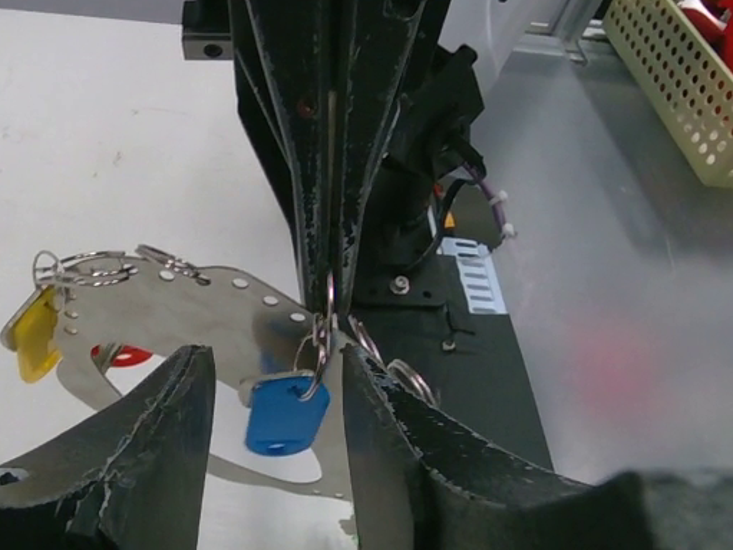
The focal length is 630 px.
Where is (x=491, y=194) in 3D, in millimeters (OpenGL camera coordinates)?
(101, 66, -537)

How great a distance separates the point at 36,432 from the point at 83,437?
0.973 ft

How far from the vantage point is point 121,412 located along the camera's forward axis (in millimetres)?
95

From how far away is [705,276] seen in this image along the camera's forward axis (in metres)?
0.54

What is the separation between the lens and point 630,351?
47.5 centimetres

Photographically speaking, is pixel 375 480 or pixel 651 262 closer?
pixel 375 480

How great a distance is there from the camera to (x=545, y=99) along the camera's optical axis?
0.65 m

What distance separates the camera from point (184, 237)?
44.3 centimetres

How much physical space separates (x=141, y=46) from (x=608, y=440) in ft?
1.66

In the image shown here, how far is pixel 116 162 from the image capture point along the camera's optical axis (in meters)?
0.47

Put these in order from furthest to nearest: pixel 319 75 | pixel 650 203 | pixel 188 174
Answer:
pixel 650 203 > pixel 188 174 > pixel 319 75

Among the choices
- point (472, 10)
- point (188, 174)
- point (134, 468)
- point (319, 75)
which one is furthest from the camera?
point (188, 174)

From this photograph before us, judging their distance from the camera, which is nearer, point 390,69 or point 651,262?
point 390,69

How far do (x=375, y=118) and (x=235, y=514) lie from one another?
10.34 inches

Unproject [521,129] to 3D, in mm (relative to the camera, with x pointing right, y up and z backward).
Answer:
(142, 135, -608)

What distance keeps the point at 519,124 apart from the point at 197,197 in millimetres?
320

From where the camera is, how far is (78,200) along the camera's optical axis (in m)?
0.44

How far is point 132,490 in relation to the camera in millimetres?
68

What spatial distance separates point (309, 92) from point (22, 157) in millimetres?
396

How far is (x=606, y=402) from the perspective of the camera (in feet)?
1.45

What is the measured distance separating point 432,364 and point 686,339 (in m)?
0.20

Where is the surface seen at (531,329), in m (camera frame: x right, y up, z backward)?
(0.116, -0.039, -0.467)

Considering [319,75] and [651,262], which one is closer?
[319,75]
